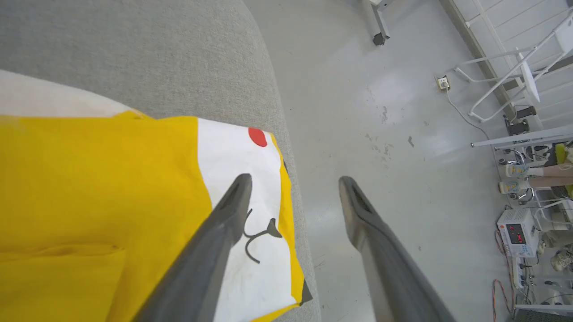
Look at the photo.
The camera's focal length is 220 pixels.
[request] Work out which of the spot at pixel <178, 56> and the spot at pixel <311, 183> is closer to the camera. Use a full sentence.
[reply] In this photo, of the spot at pixel <178, 56> and the spot at pixel <311, 183>, the one closer to the camera is the spot at pixel <178, 56>.
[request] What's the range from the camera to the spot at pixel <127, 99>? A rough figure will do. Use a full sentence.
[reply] Measured from the camera, the spot at pixel <127, 99> is 6 inches away.
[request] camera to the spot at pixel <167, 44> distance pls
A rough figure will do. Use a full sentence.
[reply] In this image, the depth of the spot at pixel <167, 44> is roughly 8 inches.
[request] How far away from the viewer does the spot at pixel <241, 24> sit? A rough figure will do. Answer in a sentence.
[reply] The distance between the camera and the spot at pixel <241, 24> comes out to 11 inches.
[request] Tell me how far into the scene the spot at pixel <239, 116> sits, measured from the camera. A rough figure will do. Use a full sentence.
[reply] From the lens, the spot at pixel <239, 116> is about 9 inches away.
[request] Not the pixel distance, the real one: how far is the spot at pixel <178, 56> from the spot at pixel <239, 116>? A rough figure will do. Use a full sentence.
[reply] The spot at pixel <178, 56> and the spot at pixel <239, 116> are 3 inches apart.
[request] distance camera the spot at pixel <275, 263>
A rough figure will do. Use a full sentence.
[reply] The distance between the lens and the spot at pixel <275, 263> is 8 inches.
